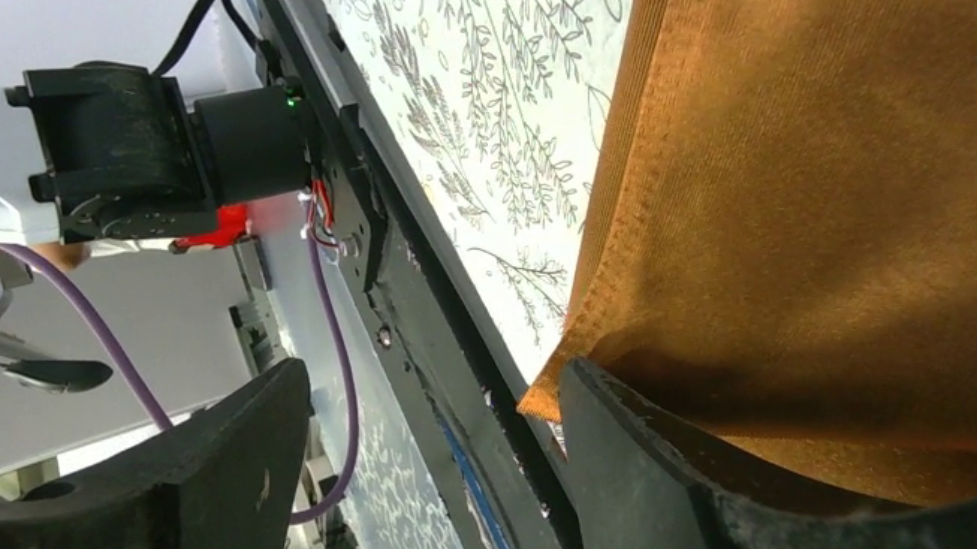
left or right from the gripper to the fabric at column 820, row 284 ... right
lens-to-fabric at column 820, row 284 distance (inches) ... 4
